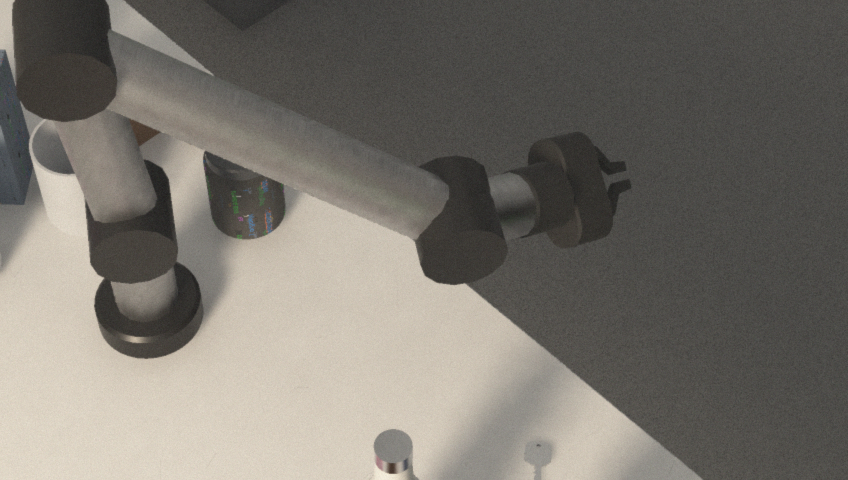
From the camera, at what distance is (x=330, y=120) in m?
2.718

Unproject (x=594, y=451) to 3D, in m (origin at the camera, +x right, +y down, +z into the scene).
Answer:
(0.157, 0.195, 1.537)

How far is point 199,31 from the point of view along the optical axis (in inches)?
111.75

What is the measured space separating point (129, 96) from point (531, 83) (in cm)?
151.6

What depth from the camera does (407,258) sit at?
167.0 centimetres

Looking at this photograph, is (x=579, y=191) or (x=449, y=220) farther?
(x=579, y=191)

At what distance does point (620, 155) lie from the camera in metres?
2.676

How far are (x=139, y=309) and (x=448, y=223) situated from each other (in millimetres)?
331

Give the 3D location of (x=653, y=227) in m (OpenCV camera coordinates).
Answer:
(0.357, -0.019, 2.588)

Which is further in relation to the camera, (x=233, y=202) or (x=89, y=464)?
(x=233, y=202)

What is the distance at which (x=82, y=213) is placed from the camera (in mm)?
1654

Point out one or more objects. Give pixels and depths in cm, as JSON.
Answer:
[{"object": "key", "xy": [538, 456], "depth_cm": 153.0}]

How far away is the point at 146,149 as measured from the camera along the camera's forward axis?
175.5 cm

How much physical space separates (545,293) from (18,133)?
3.413 feet

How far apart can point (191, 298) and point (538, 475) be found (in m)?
0.372

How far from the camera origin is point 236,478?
1518mm

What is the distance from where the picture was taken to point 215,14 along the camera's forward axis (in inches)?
112.73

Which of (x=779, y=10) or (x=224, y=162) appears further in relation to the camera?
(x=779, y=10)
